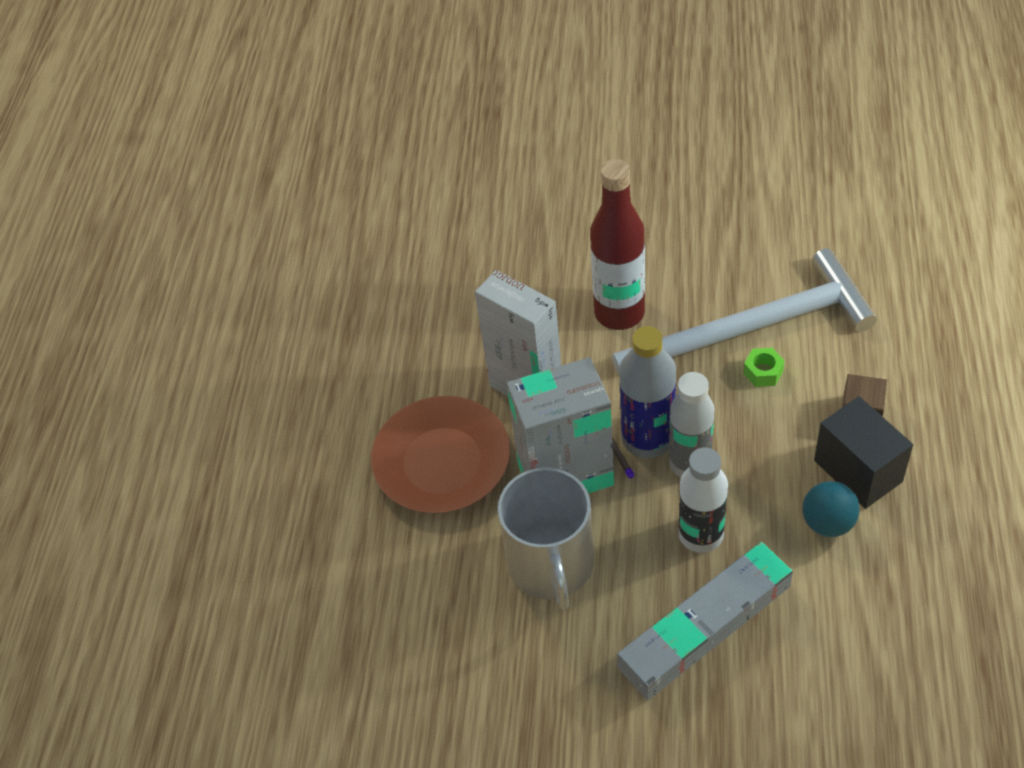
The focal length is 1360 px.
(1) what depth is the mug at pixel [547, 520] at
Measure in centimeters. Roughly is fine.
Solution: 143 centimeters.
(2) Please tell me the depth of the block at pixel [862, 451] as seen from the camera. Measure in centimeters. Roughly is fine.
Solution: 137 centimeters.
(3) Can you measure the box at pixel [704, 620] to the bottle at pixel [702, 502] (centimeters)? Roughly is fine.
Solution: 11 centimeters.
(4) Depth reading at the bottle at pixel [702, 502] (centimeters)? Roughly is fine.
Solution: 132 centimeters.
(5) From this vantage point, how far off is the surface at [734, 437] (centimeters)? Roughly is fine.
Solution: 148 centimeters.
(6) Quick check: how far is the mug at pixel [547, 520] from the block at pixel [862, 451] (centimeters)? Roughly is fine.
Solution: 33 centimeters.
